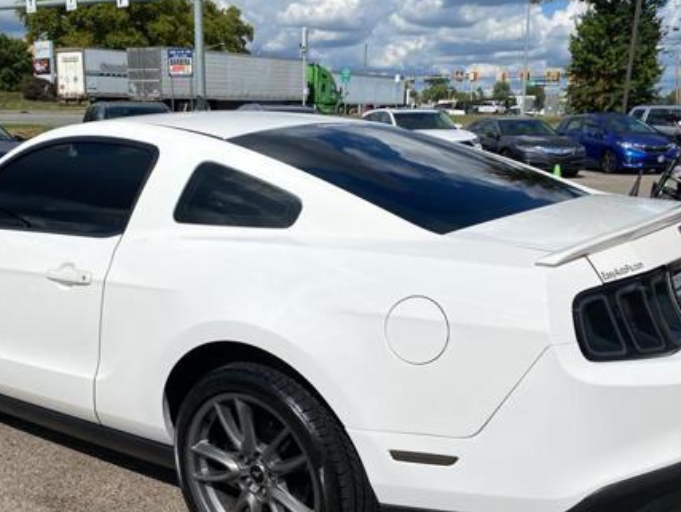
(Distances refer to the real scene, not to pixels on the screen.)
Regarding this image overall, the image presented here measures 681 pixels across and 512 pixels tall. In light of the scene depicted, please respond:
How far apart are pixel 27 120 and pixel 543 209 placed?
1663 inches

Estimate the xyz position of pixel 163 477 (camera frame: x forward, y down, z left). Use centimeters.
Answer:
(359, 97, 77)

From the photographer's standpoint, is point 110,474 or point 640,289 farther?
point 110,474

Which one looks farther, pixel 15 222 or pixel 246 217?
pixel 15 222

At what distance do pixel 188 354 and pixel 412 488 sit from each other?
0.91 m

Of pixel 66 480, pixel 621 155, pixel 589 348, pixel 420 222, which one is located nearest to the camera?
pixel 589 348

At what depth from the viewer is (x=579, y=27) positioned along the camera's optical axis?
4297 cm

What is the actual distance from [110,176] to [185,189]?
0.44 m

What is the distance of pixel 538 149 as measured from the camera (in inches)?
737

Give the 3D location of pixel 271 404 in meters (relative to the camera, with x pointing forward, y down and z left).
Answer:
(2.61, 0.47, 0.22)

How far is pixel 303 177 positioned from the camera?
2869 millimetres

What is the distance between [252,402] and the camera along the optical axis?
2.69 m

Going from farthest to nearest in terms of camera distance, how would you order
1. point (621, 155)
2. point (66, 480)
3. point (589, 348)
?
point (621, 155) → point (66, 480) → point (589, 348)

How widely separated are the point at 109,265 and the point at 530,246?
1.53 m

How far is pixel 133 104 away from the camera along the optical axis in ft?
68.1

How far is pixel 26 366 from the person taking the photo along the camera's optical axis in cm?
340

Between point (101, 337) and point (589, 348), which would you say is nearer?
point (589, 348)

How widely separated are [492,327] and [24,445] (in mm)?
2592

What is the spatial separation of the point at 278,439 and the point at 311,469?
0.19m

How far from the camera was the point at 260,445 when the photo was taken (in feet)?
9.08

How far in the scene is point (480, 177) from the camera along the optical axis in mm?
3341

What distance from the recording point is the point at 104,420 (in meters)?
3.18

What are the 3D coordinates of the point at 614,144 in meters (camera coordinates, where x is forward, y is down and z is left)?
(20.14, -2.58, -6.36)
